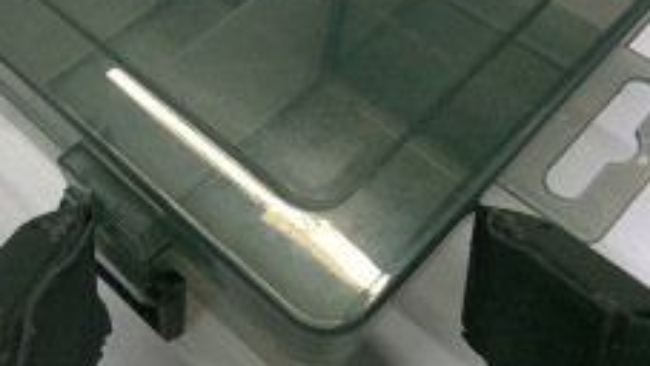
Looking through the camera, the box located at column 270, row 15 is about 4.4 inches away.
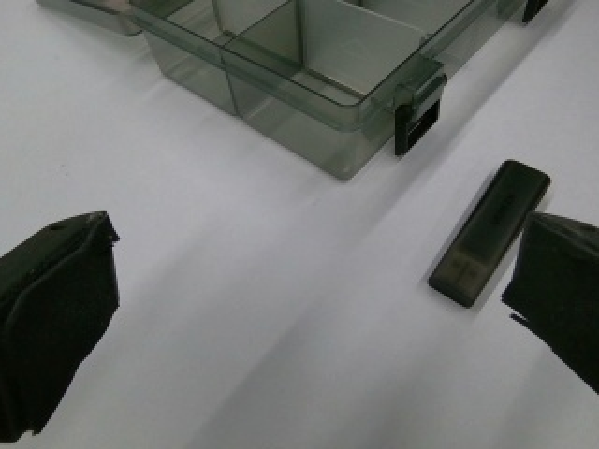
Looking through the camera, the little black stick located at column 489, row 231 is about 5.7 inches away.
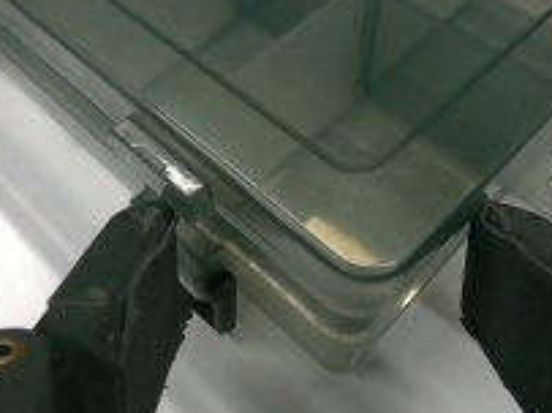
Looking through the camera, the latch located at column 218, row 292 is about 3.8 inches away.
